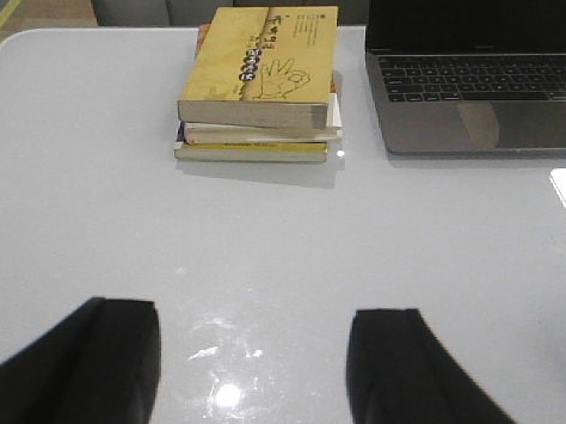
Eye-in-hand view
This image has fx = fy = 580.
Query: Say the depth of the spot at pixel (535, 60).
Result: Roughly 72.1cm.
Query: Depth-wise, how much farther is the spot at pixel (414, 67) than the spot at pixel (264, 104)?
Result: The spot at pixel (414, 67) sits 15.8cm further back.
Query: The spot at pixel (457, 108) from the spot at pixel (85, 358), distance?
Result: About 60.7cm apart.
